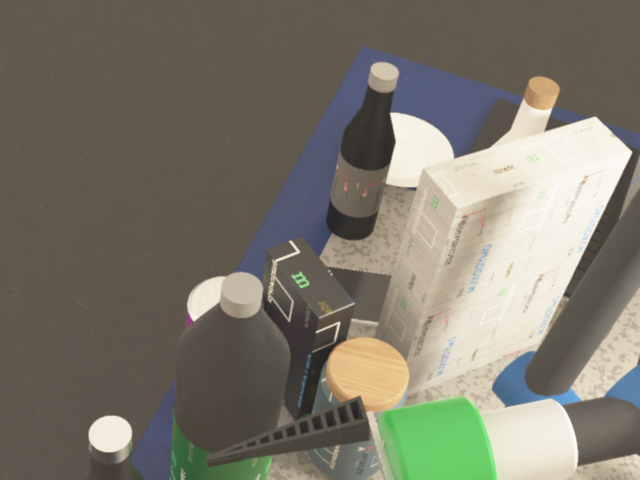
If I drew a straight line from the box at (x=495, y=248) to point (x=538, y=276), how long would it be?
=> 109 millimeters
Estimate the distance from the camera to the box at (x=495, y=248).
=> 918 millimeters
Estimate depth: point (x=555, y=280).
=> 1033 millimeters
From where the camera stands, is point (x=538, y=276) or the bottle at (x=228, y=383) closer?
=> the bottle at (x=228, y=383)
